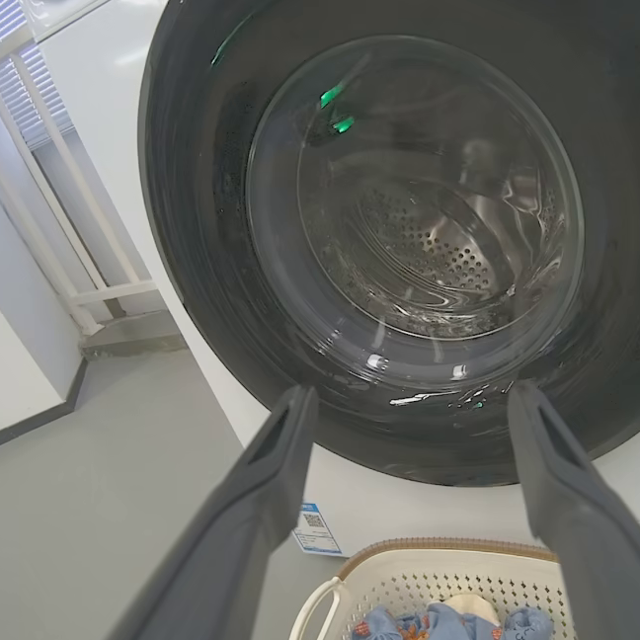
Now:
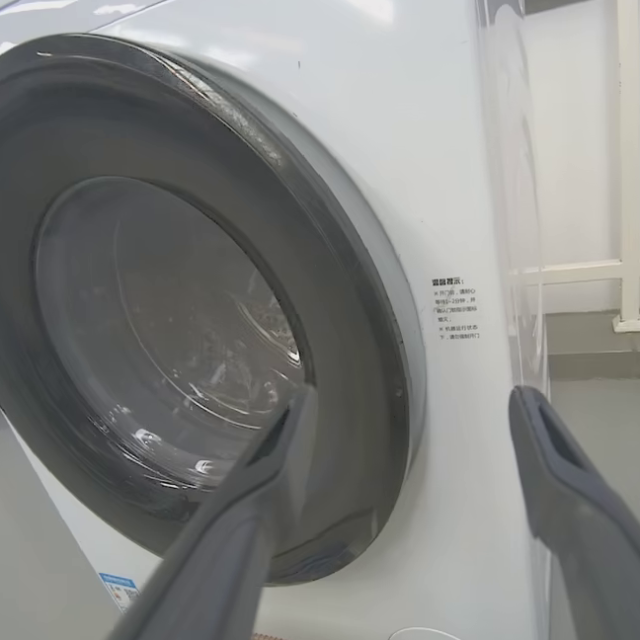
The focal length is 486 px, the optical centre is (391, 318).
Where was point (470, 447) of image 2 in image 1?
out of view
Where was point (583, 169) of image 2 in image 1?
out of view
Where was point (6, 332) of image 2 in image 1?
[210, 243]
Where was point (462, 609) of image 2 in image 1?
out of view
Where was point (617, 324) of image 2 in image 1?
out of view
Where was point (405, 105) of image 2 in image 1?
out of view
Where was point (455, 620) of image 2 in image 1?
out of view
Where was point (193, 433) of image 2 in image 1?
[395, 341]
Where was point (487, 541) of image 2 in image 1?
out of view
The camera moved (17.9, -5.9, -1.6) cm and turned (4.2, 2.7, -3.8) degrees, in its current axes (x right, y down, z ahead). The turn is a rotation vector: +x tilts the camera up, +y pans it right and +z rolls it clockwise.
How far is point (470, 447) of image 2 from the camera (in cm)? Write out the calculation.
Match in image 1: out of view, so can't triangulate
Depth ≈ 35.1 cm
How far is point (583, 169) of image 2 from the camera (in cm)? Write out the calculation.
Match in image 1: out of view, so can't triangulate
Depth ≈ 93.7 cm
